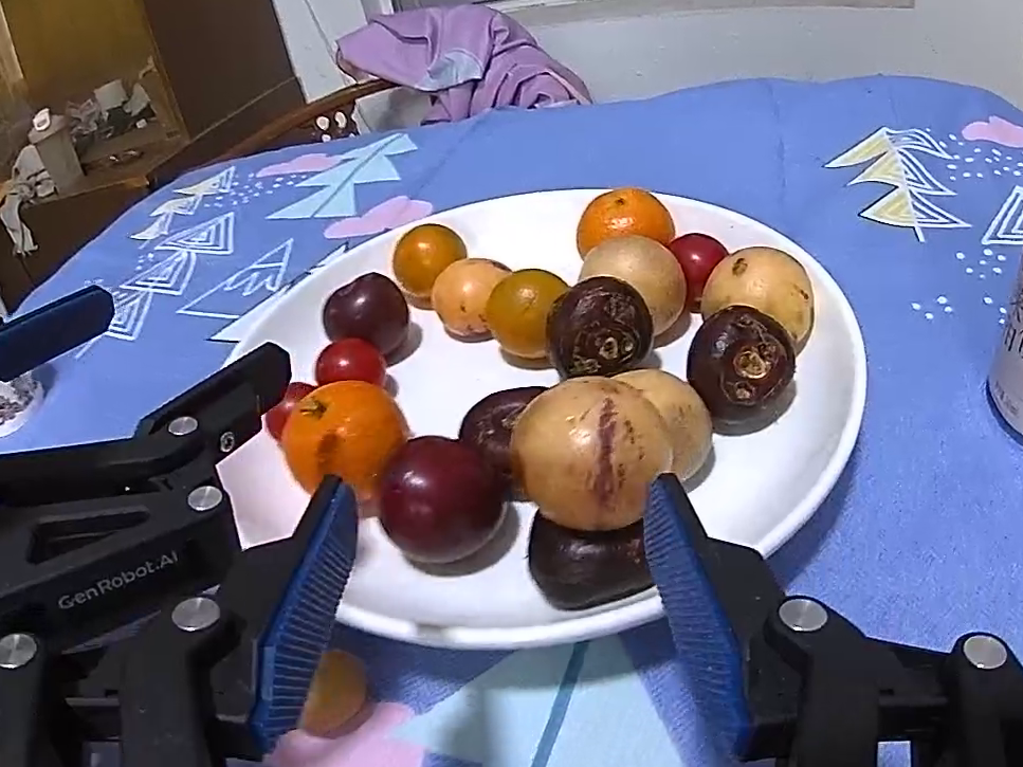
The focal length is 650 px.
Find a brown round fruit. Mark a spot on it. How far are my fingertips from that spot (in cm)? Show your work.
Where the fingertips would meet: pixel (509, 502), depth ≈ 12.9 cm
Brown round fruit: pixel (590, 444), depth ≈ 15.8 cm
Ahead = object depth - fingertip depth = 15.8 - 12.9 = 2.9 cm
Right of the fingertips ≈ 2.0 cm
Down from the fingertips ≈ -0.7 cm
Total distance = √(ahead² + right² + down²) = √(2.9² + 2.0² + (-0.7)²) = 3.6 cm
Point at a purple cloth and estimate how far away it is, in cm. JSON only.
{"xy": [473, 58], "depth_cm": 102.8}
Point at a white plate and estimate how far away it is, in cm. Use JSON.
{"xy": [761, 482], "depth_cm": 19.5}
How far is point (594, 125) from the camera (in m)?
0.50
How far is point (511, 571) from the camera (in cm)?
19.3
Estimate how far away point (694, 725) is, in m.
0.15
